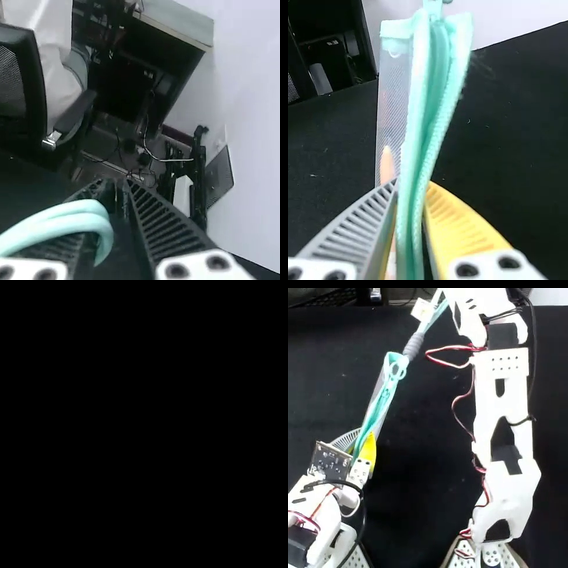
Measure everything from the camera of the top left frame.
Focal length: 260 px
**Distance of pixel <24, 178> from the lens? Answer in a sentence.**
From where the picture was taken, pixel <24, 178> is about 381 mm away.

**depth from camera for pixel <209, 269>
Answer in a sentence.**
From the lens, pixel <209, 269> is about 73 mm away.

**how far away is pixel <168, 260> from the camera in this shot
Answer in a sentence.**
The depth of pixel <168, 260> is 77 mm.

